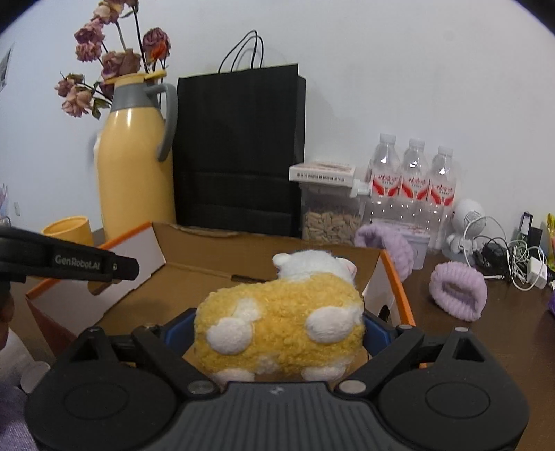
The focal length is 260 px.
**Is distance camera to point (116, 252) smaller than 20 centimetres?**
No

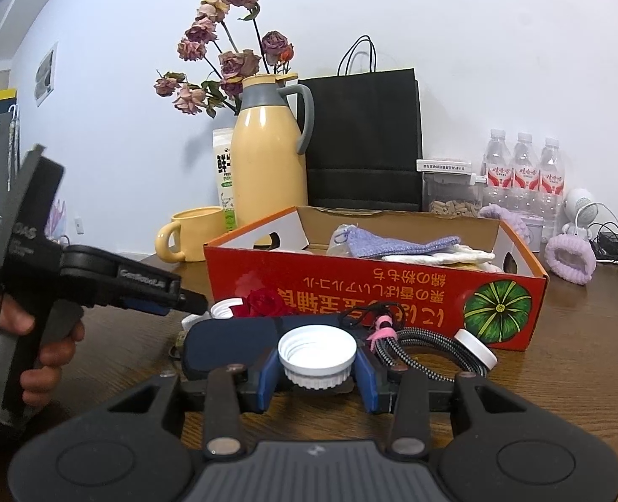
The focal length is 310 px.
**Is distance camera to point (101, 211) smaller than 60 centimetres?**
No

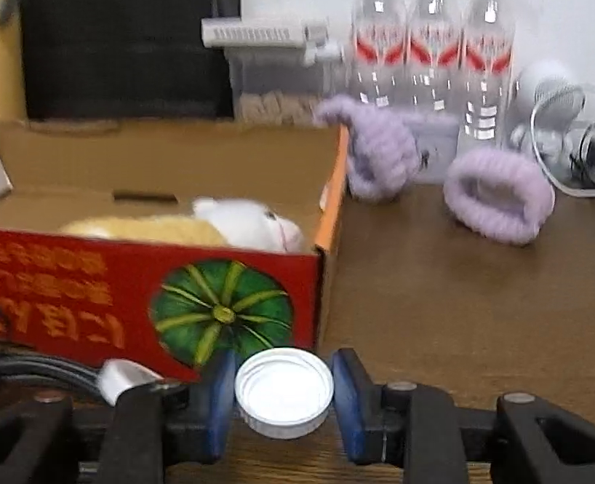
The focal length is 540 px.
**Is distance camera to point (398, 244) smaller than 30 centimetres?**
No

